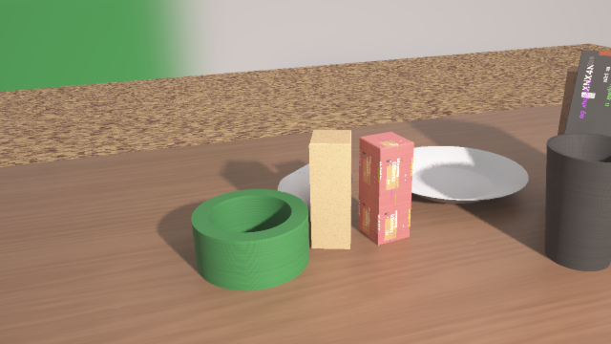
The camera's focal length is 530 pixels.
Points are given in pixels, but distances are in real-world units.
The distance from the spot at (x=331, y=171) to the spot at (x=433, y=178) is 22 centimetres.
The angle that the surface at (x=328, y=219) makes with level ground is 90°.
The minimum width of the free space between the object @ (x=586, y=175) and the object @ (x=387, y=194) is 11 centimetres.
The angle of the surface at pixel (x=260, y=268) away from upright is 0°.
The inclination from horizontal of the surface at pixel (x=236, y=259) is 90°.
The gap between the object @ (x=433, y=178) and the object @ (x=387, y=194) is 4 centimetres.
